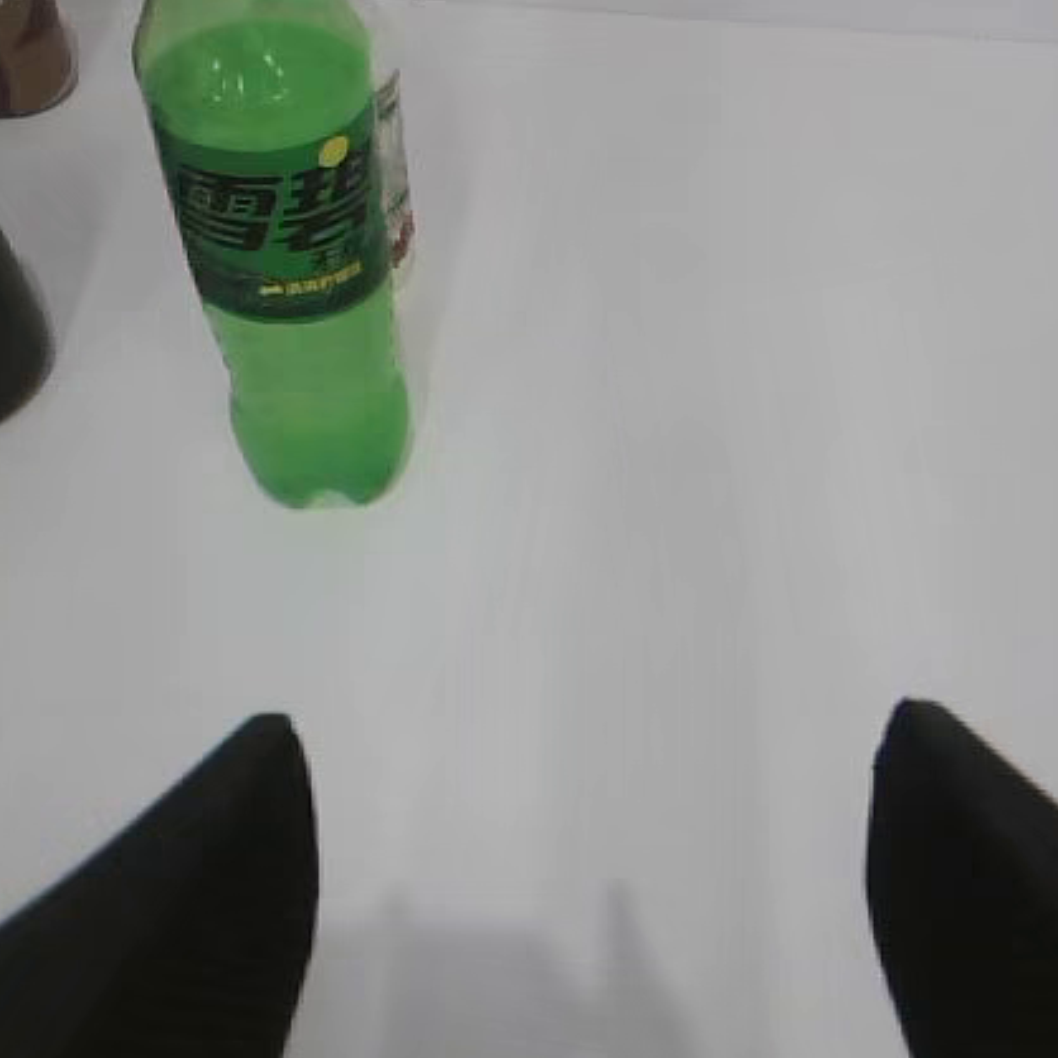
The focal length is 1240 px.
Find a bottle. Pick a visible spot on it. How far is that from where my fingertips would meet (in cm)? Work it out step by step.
Where the fingertips would meet: at (601, 809), depth ≈ 12.1 cm
Bottle: at (256, 74), depth ≈ 27.2 cm
Ahead = object depth - fingertip depth = 27.2 - 12.1 = 15.1 cm
Right of the fingertips ≈ -7.6 cm
Down from the fingertips ≈ -12.9 cm
Distance = sqrt(ahead^2 + right^2 + down^2) = sqrt(15.1^2 + (-7.6)^2 + (-12.9)^2) = 21.3 cm
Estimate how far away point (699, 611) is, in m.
0.39
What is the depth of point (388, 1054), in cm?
30.7
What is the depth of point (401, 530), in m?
0.41
